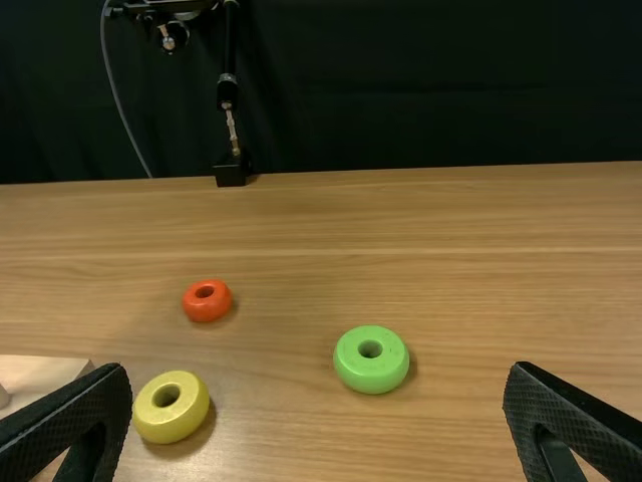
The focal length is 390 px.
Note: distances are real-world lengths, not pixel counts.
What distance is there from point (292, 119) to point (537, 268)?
0.497 m

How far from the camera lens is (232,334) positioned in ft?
1.074

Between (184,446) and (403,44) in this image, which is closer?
(184,446)

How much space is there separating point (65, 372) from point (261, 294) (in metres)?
0.165

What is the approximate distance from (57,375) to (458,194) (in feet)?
1.542

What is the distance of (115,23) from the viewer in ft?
2.110

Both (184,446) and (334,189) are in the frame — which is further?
(334,189)

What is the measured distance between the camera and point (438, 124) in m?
0.671

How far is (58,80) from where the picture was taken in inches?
28.01

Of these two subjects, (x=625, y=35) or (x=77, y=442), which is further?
(x=625, y=35)

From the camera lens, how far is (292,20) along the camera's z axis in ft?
2.069

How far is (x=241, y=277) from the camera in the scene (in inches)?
15.62

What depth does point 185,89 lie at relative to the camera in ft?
2.242

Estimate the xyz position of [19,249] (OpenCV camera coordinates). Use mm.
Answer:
(-380, 9, 496)

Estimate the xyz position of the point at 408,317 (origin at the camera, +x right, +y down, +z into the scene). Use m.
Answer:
(0.079, 0.063, 0.325)

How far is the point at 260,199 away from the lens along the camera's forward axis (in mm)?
552

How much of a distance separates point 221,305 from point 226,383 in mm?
75
